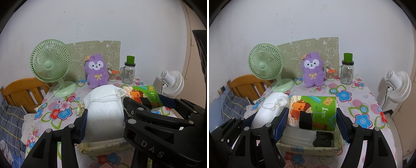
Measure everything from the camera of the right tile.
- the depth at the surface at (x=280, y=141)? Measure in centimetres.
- 21 centimetres
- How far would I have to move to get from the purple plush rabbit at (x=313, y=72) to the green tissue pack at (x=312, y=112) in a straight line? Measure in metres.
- 0.37 metres
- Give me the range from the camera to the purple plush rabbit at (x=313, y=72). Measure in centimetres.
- 45 centimetres
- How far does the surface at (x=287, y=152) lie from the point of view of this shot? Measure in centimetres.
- 19 centimetres
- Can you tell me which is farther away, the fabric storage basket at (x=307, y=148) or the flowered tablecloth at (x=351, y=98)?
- the flowered tablecloth
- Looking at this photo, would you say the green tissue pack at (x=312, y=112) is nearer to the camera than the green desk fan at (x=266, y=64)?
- yep
